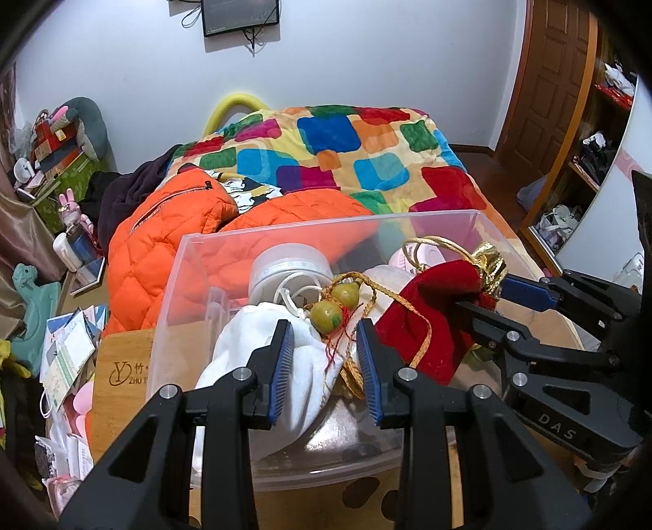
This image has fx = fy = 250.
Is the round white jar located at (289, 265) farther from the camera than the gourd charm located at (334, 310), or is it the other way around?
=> round white jar
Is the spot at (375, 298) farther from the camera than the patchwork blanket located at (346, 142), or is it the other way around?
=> patchwork blanket located at (346, 142)
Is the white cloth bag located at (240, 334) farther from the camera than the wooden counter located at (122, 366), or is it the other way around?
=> wooden counter
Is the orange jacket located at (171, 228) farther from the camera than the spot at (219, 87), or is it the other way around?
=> spot at (219, 87)
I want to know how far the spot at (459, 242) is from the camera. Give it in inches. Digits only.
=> 8.5
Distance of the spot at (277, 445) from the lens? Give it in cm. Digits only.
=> 10.1
